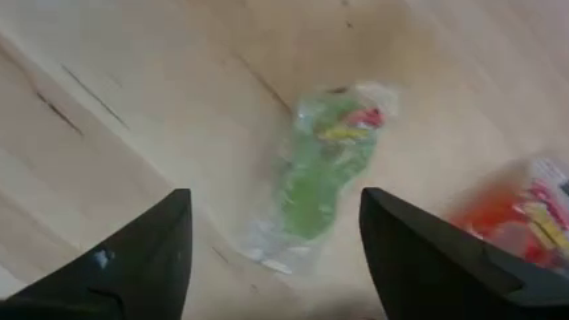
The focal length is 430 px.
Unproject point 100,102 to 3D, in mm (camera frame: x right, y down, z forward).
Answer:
(-57, -18, 129)

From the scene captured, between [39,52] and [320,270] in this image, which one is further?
[320,270]

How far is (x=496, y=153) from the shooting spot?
145 millimetres

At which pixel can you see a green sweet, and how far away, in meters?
[318, 173], 0.135 meters

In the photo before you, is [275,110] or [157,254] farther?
[275,110]

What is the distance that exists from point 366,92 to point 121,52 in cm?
7.4

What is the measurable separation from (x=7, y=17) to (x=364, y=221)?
0.12 meters

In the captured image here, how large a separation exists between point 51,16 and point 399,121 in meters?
0.11

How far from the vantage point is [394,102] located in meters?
0.14

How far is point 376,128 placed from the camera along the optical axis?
137mm

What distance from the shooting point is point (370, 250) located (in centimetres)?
10.6

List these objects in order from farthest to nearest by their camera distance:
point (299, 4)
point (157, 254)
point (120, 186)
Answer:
point (120, 186) → point (299, 4) → point (157, 254)

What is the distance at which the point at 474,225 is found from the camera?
0.15 m

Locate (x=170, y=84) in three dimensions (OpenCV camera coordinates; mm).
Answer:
(-35, -23, 128)

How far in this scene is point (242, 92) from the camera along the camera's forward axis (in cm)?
13.0

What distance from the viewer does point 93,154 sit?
136 mm

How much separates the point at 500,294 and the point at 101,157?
0.12 metres

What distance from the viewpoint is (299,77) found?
0.13m
